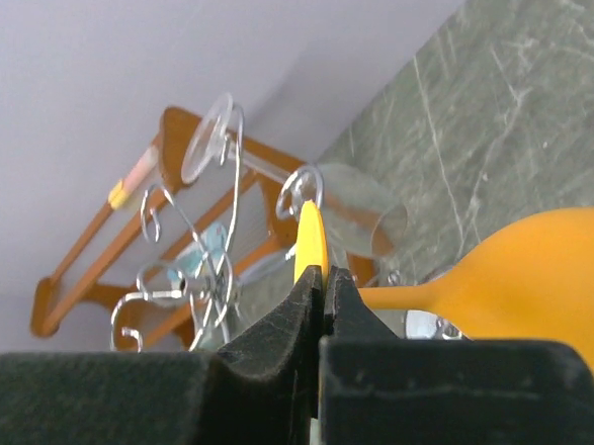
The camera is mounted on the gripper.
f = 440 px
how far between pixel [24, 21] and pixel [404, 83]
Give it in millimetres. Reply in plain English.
The Euclidean distance from pixel [24, 21] to pixel [404, 83] measures 492 millimetres.
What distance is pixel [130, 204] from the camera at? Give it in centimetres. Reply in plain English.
The camera sees pixel [130, 204] at a depth of 59.0 centimetres.
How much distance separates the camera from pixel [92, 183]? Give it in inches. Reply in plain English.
Looking through the camera, pixel [92, 183] is about 29.3 inches away.
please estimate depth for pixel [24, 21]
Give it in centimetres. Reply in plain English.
The distance between the lens and pixel [24, 21] is 54.3 centimetres.
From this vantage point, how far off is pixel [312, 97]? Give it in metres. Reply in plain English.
Relative to the camera, pixel [312, 97] sits at a depth of 0.694 metres.
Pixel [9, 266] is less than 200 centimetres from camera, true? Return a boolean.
True
